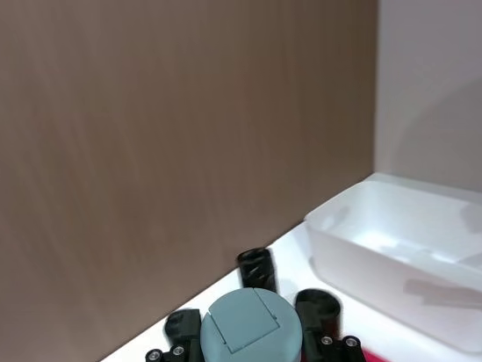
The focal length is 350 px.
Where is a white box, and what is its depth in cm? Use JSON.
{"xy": [422, 250], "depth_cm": 62.6}
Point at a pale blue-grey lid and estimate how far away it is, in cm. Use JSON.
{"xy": [250, 329], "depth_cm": 17.2}
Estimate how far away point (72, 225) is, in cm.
45.0
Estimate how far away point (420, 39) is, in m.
0.73
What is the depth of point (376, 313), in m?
0.53
